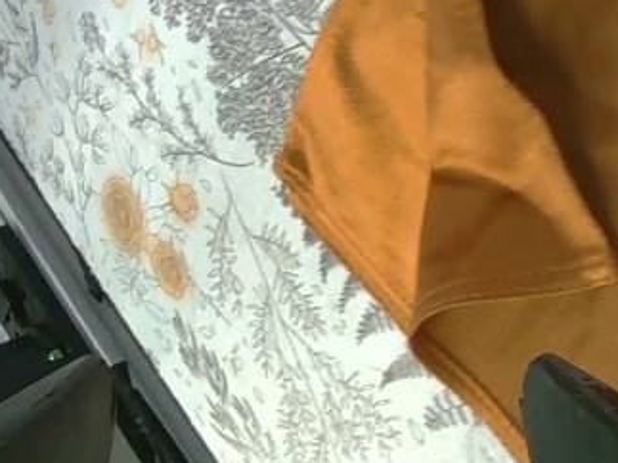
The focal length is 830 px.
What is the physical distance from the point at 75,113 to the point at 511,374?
26.5 cm

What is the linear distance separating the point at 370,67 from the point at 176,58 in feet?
0.371

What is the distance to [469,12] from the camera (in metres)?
0.202

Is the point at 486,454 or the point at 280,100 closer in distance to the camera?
the point at 486,454

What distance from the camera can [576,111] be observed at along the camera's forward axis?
0.208 meters

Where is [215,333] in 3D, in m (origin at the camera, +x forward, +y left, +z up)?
(0.366, 0.041, -0.046)

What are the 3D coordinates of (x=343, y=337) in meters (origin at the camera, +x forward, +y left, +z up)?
(0.302, -0.013, -0.039)

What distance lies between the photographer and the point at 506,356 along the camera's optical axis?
0.243m

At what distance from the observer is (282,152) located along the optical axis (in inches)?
11.54

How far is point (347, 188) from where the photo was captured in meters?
0.277

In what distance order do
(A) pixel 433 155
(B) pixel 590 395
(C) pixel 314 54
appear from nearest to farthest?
(B) pixel 590 395 < (A) pixel 433 155 < (C) pixel 314 54

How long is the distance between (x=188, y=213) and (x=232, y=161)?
0.045 metres

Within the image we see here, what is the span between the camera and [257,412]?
1.172ft

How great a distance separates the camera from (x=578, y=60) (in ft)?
0.674

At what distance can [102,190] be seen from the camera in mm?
413

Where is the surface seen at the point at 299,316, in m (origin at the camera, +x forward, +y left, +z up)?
(0.319, 0.004, -0.033)

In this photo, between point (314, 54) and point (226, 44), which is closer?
point (314, 54)

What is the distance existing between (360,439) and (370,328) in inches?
1.90

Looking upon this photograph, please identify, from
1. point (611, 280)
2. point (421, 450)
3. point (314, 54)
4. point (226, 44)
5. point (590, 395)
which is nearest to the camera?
point (590, 395)

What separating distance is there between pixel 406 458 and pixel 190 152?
152 millimetres

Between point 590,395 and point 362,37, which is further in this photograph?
point 362,37

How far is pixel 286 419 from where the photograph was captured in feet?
1.128

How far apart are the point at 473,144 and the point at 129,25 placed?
19.2cm
